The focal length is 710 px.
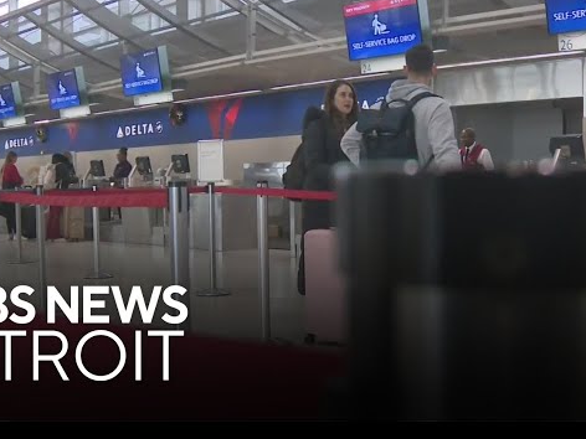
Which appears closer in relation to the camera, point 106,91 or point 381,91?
point 381,91

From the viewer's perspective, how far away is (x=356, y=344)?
1.29 metres

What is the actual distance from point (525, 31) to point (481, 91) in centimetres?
153

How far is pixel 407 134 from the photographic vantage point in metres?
3.67

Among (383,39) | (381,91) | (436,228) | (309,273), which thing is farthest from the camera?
(381,91)

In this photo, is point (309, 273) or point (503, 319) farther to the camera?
point (309, 273)

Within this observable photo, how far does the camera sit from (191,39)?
463 inches

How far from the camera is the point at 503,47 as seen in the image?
8.94 metres

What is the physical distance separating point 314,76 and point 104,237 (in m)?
4.40

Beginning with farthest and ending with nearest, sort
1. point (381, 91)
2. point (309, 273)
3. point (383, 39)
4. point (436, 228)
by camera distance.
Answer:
point (381, 91) > point (383, 39) > point (309, 273) > point (436, 228)

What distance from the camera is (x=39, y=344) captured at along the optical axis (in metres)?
2.89

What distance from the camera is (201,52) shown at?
11936mm

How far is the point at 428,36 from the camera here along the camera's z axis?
8105mm

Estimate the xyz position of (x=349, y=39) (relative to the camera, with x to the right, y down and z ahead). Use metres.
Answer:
(0.71, -2.28, 8.88)

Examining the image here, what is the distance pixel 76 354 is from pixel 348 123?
225 cm

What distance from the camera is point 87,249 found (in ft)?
33.3

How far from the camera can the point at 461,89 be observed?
1002cm

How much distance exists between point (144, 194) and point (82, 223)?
27.5ft

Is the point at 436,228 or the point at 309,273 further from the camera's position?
the point at 309,273

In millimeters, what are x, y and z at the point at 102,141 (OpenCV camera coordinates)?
(-4530, -1844, 16562)

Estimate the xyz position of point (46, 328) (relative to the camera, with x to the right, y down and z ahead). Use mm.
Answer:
(-1067, 471, 3027)

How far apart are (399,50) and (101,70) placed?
26.9ft

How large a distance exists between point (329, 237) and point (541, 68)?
256 inches
